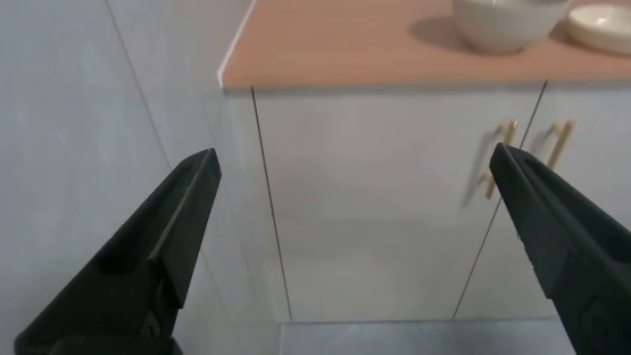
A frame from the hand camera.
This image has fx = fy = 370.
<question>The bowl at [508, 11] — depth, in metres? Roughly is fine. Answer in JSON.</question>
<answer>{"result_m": 0.42}</answer>
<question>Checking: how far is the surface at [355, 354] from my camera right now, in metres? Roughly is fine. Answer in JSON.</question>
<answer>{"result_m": 0.91}</answer>
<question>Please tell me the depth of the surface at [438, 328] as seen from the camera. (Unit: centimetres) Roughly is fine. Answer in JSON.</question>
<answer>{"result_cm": 95}</answer>
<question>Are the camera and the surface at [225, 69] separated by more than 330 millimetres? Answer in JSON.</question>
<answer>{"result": true}</answer>
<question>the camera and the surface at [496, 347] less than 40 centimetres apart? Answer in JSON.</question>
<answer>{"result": false}</answer>
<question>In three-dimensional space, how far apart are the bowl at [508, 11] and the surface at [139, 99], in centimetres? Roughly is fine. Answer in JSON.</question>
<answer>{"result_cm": 41}</answer>
